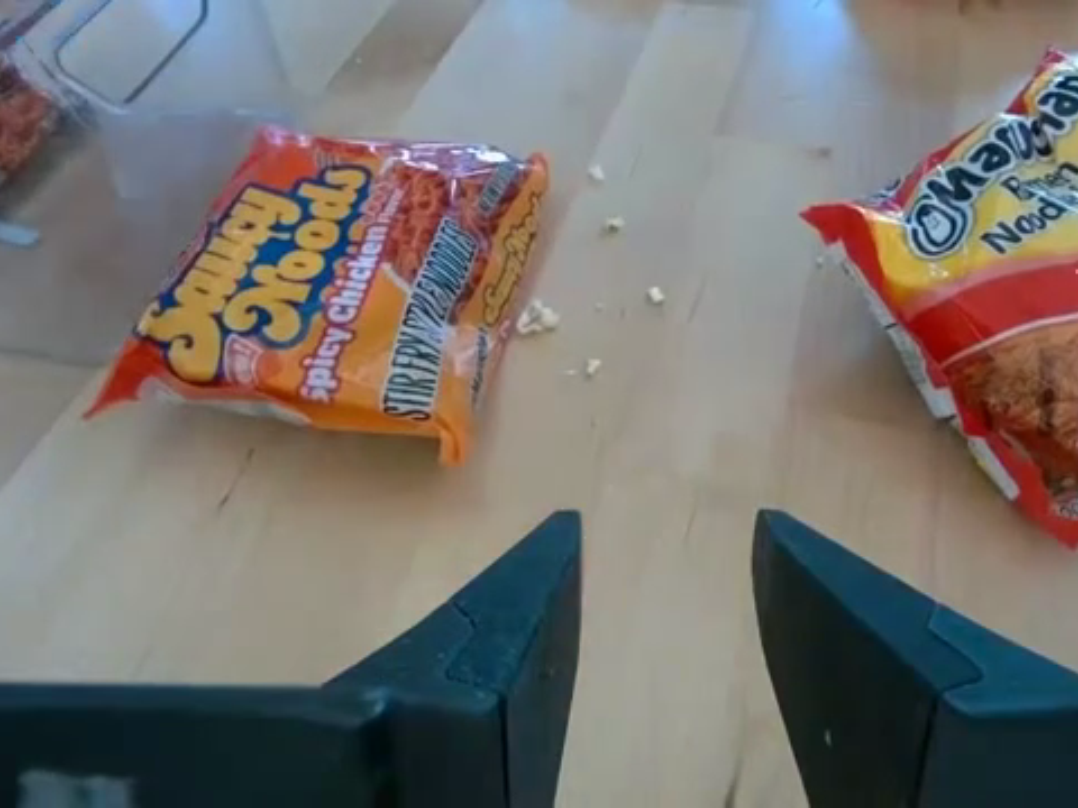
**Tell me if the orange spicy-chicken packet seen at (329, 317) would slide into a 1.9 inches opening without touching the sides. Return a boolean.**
False

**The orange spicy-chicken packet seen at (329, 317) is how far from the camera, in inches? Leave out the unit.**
8.3

